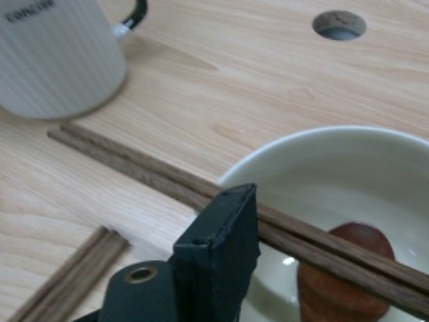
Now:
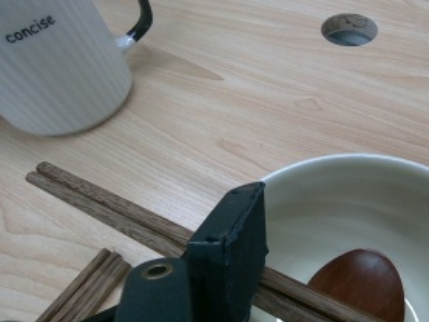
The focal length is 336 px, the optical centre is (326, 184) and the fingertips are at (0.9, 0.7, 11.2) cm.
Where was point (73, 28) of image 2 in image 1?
[72, 12]
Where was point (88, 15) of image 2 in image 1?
[86, 0]
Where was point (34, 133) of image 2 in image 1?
[28, 117]
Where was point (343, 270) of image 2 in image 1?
[338, 241]
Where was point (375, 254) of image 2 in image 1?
[369, 228]
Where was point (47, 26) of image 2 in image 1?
[47, 8]
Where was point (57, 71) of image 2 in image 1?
[56, 54]
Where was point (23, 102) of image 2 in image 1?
[20, 84]
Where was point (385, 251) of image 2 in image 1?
[378, 224]
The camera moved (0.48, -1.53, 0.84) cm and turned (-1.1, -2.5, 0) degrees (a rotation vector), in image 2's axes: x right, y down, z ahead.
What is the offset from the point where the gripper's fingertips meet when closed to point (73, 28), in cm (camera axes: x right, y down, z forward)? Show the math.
Match in image 1: (72, 12)
Lens distortion: small
Without the rotation = (72, 12) rotated by (1.1, 2.5, 0) degrees = (92, 9)
Disparity in x = 92 - 73 = 19 px
Pixels from centre = 92 - 326 = -234 px
Depth = (focal length * move right - pixels from centre * move ahead) / disparity = (336 * 0.48 - (-234) * 0.84) / 19 = (161.28 - (-196.56)) / 19 = 357.84 / 19 = 18.8 cm
Right of the camera: about -14.3 cm
Down from the camera: about -8.8 cm
Offset = (right, down, depth) - fingertips = (-14.3, -8.8, 18.8) - (0.9, 0.7, 11.2) = (-15.2, -9.5, 7.6) cm
If I closed now, would that point be between the fingertips? no
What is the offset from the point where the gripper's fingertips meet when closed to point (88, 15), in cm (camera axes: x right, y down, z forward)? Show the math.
Match in image 1: (86, 0)
Lens distortion: small
Without the rotation = (86, 0) rotated by (1.1, 2.5, 0) degrees = (105, -3)
Disparity in y = -3 - 15 = -18 px
Pixels from centre = -3 - 184 = -187 px
Depth = (focal length * move down - pixels from centre * move ahead) / disparity = (336 * (-1.53) - (-187) * 0.84) / (-18) = (-514.08 - (-157.08)) / (-18) = -357 / (-18) = 19.8 cm
Right of the camera: about -14.2 cm
Down from the camera: about -10.1 cm
Offset = (right, down, depth) - fingertips = (-14.2, -10.1, 19.8) - (0.9, 0.7, 11.2) = (-15.1, -10.8, 8.6) cm
If I closed now, would that point be between the fingertips? no
